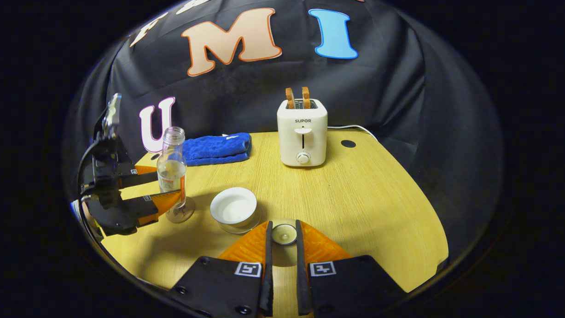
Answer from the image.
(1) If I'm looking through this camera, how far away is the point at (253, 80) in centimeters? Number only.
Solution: 50.0
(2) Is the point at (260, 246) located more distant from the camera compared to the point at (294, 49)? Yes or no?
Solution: no
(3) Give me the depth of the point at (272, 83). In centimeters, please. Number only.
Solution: 51.2
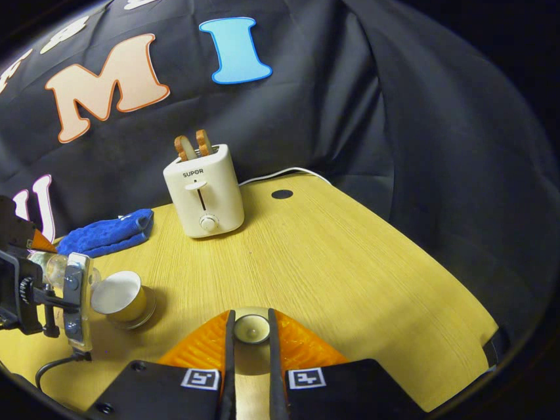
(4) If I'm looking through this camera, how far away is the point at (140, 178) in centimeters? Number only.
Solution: 54.4
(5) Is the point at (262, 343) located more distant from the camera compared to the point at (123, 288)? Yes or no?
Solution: no
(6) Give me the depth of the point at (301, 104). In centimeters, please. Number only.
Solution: 53.4
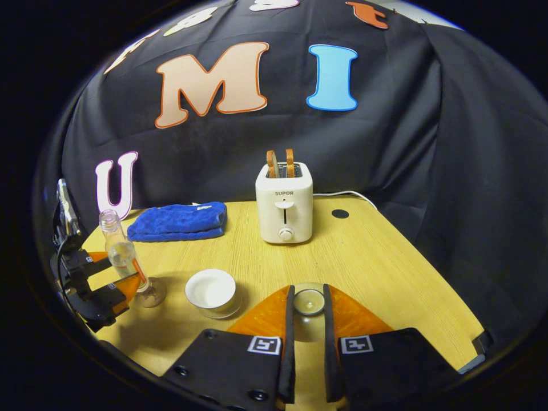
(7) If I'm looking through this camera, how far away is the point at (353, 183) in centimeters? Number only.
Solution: 60.5
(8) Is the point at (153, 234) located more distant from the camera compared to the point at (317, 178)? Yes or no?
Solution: no
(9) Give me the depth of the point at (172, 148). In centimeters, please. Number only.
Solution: 55.8
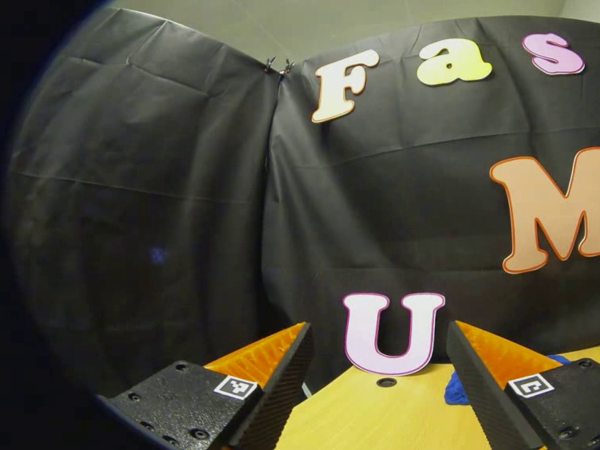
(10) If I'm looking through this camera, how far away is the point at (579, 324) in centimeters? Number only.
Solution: 29.7
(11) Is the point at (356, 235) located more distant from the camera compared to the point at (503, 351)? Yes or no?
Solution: yes
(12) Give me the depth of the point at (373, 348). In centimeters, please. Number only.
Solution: 58.8
